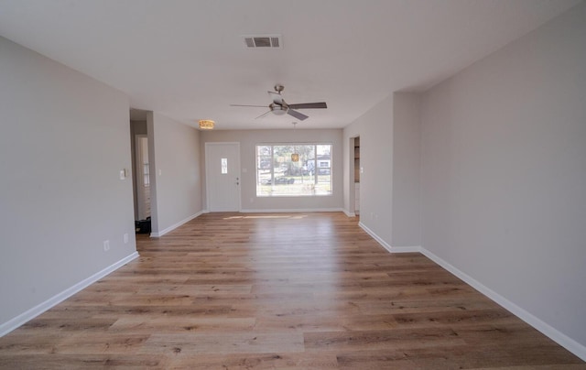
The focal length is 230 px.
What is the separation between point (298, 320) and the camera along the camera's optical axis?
210 centimetres

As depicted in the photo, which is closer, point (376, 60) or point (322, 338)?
point (322, 338)

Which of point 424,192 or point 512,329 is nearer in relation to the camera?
point 512,329

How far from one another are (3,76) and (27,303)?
2.03 meters

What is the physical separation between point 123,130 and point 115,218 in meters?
1.28

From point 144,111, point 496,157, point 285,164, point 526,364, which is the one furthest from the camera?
point 285,164

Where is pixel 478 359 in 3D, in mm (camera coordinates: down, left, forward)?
(1242, -1320, 1663)

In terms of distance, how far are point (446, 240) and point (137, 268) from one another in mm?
4219

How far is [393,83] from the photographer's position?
319 cm

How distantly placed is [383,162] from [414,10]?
255 centimetres

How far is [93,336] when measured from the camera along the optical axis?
6.34 feet

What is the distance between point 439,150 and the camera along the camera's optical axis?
10.5ft

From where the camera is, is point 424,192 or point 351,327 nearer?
point 351,327

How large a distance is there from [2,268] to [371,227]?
481cm

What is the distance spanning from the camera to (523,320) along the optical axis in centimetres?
206

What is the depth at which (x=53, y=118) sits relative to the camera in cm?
243

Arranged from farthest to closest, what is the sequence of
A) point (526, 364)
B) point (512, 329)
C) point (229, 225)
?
1. point (229, 225)
2. point (512, 329)
3. point (526, 364)

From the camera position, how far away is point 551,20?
1.84 metres

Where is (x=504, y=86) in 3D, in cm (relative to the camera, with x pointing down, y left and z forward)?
(-94, -203, 223)

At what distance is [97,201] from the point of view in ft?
9.71

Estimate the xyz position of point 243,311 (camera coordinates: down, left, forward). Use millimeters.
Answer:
(1216, 478, 2240)

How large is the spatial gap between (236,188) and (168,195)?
7.32 ft

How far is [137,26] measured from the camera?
187 centimetres
